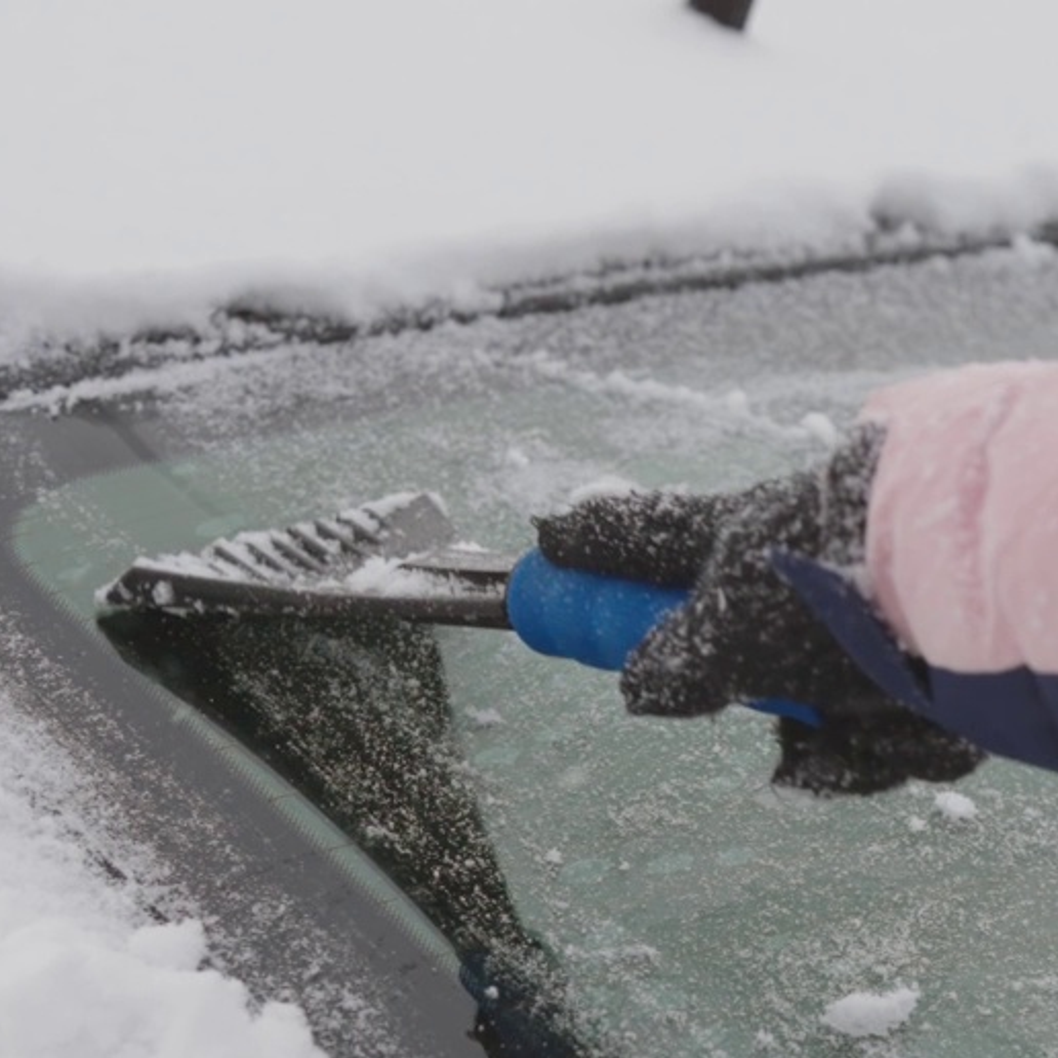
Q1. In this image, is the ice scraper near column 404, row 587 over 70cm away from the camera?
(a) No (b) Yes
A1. (b) Yes

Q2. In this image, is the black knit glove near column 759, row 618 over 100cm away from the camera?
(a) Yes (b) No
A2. (b) No

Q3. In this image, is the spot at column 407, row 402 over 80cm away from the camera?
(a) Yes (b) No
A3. (a) Yes

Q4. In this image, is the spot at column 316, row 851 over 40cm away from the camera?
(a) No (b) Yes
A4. (b) Yes

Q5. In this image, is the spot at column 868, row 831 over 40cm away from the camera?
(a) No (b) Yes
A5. (b) Yes

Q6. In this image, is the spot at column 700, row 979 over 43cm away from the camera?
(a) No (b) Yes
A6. (b) Yes

